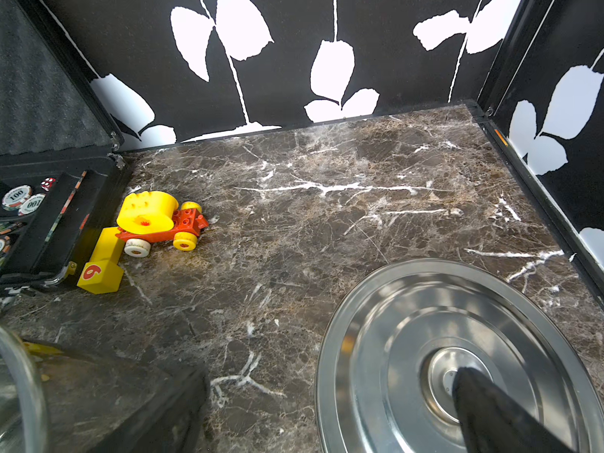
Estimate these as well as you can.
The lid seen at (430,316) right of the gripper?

Yes.

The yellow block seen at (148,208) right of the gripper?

No.

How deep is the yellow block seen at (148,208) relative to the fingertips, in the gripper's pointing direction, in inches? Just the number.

8.7

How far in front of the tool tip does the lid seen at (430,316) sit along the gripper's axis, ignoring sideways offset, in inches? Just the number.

5.6

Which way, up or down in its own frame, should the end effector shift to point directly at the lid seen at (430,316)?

down

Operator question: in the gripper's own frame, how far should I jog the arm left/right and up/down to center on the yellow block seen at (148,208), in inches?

left 8.6, down 1.0

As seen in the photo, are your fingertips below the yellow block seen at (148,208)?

Yes.

